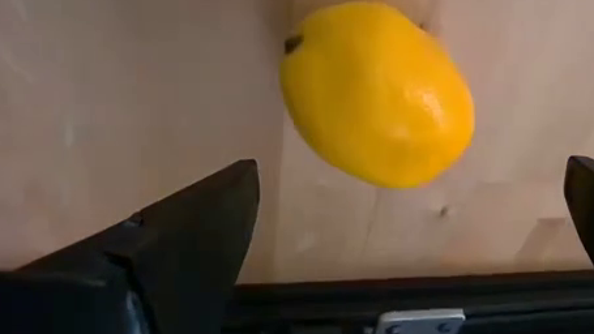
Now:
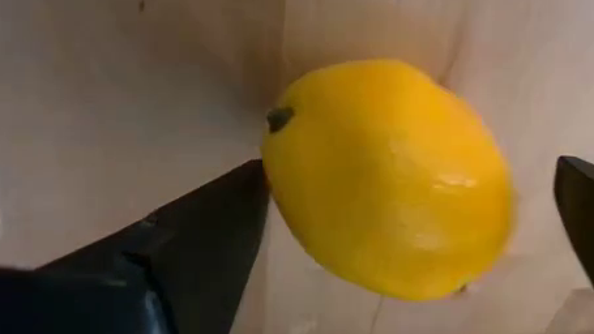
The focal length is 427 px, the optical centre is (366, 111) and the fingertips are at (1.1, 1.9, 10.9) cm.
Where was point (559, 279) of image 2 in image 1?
[527, 208]
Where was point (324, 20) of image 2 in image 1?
out of view
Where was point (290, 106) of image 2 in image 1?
[301, 34]
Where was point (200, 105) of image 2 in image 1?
[231, 32]
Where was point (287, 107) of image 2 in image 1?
[299, 35]
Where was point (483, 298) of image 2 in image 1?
[461, 220]
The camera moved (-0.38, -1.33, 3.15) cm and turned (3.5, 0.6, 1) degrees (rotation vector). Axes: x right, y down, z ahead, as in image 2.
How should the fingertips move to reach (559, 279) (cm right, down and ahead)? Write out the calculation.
Match in image 1: (527, 208)
Lens distortion: small
Without the rotation = (527, 208) rotated by (-3.5, -0.6, -1) degrees = (526, 233)
Parallax in y = 233 - 279 = -46 px
Pixels from centre = 233 - 111 = 122 px
Depth = (focal length * move down - pixels from centre * move ahead) / parallax = (427 * (-1.33) - 122 * 3.15) / (-46) = (-567.91 - 384.3) / (-46) = -952.21 / (-46) = 20.7 cm
Right of the camera: about 9.5 cm
Down from the camera: about 8.3 cm
Offset = (right, down, depth) - fingertips = (9.5, 8.3, 20.7) - (1.1, 1.9, 10.9) = (8.4, 6.4, 9.8) cm
Between the fingers? no
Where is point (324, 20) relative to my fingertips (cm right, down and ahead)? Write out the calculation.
Match in image 1: out of view, so can't triangulate
Depth: about 10.9 cm
Right of the camera = (x - centre x) * depth / focal length = (324 - 366) * 10.9 / 427 = -1.1 cm
Down from the camera = (y - centre y) * depth / focal length = (20 - 111) * 10.9 / 427 = -2.3 cm
Offset = (right, down, depth) - fingertips = (-1.1, -2.3, 10.9) - (1.1, 1.9, 10.9) = (-2.2, -4.2, 0.0) cm
Between the fingers? no
